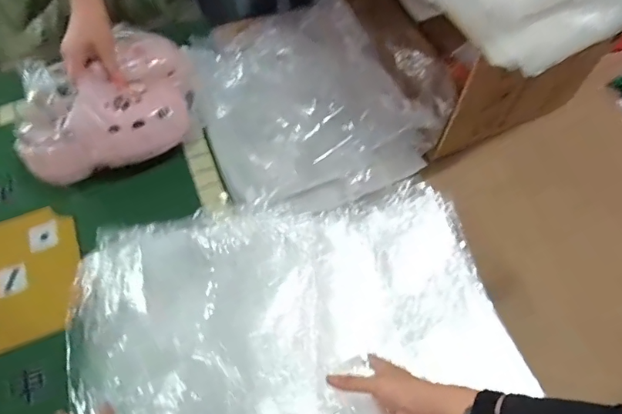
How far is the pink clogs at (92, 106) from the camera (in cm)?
70.9
